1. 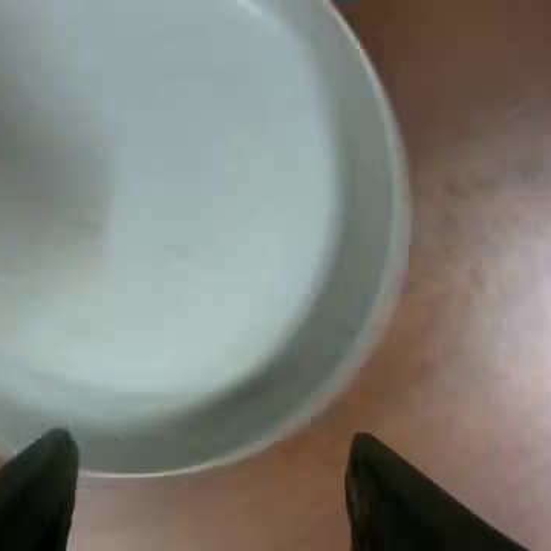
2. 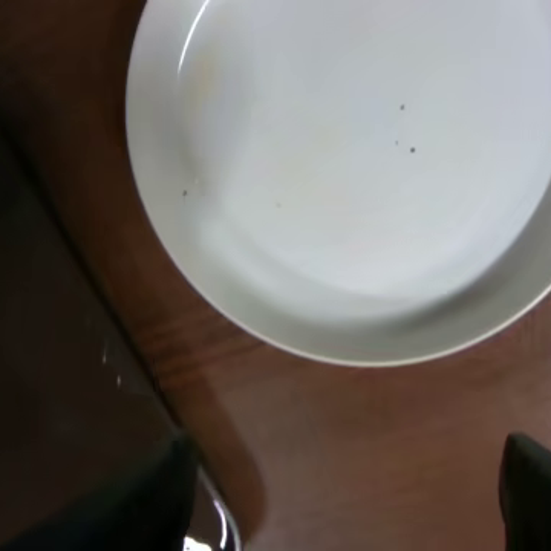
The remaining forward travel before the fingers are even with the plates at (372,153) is 14.8cm.
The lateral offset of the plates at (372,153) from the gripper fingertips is 1.1cm right.
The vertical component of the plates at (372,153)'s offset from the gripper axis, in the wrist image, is 2.9cm up.
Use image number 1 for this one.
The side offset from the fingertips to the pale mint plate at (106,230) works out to 3.7cm left.
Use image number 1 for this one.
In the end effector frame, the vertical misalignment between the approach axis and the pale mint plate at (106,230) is 1.1cm up.
